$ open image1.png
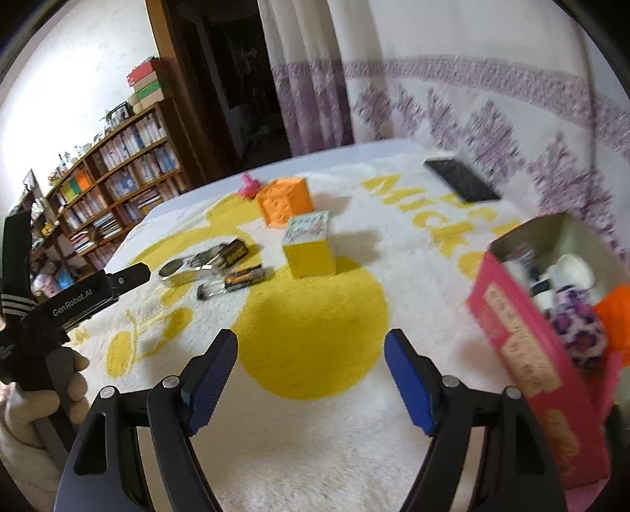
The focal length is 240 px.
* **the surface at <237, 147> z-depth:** 2.736 metres
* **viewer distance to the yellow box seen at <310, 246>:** 0.219 metres
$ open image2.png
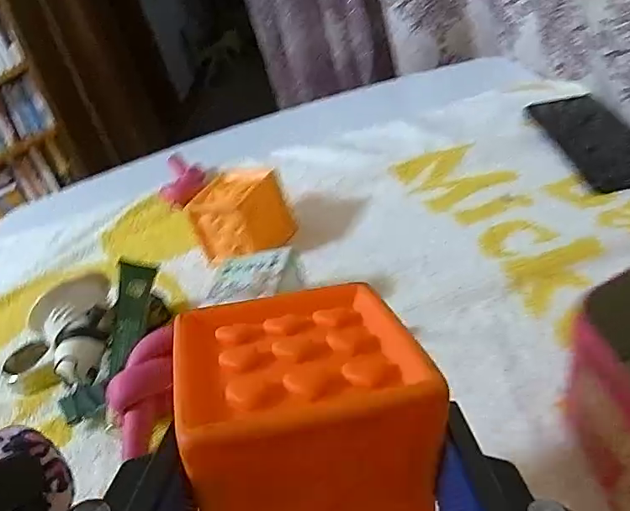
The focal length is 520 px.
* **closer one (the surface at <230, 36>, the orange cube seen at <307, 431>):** the orange cube seen at <307, 431>
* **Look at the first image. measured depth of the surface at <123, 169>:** 1.295 metres
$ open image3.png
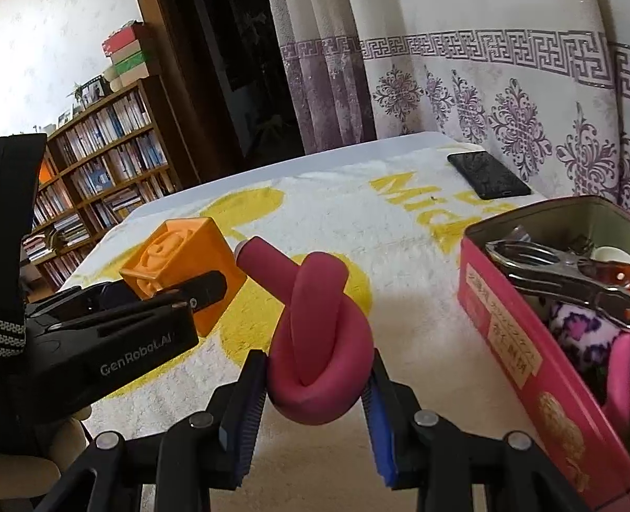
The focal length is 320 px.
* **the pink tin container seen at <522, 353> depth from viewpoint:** 0.147 metres
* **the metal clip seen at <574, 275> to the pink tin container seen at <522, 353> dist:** 0.055 metres
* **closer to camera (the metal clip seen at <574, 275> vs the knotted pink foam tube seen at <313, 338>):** the knotted pink foam tube
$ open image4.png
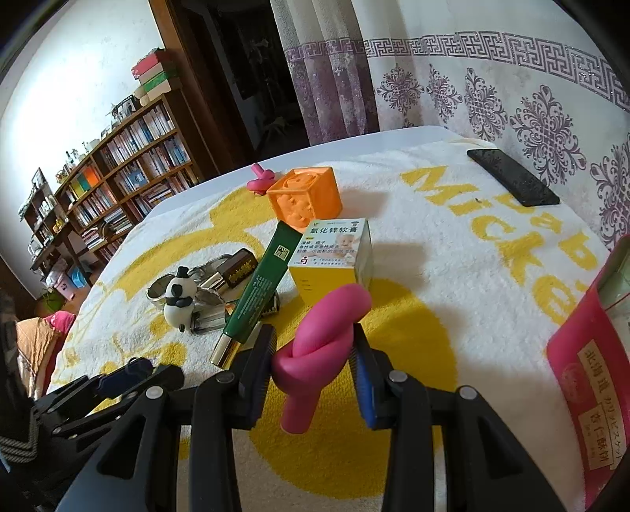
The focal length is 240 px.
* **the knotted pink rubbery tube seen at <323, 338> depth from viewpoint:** 0.095 metres
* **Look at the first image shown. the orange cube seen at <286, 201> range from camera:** 0.296 metres
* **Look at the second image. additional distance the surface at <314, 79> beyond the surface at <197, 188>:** 0.320 metres
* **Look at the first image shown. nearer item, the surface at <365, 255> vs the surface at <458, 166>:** the surface at <365, 255>
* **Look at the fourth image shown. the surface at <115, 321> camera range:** 0.235 metres
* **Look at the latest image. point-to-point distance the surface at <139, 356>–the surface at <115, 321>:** 0.100 metres
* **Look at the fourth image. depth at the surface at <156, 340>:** 0.195 metres
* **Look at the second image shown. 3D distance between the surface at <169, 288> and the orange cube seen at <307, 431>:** 0.306 metres
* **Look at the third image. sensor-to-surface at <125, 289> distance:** 0.185 metres
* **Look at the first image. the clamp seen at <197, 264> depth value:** 0.286 metres
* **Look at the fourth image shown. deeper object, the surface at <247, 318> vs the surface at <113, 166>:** the surface at <113, 166>
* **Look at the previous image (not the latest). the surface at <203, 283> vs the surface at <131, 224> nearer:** the surface at <203, 283>
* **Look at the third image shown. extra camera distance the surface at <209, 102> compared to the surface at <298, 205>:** 1.620 metres
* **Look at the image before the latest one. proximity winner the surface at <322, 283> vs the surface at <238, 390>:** the surface at <238, 390>
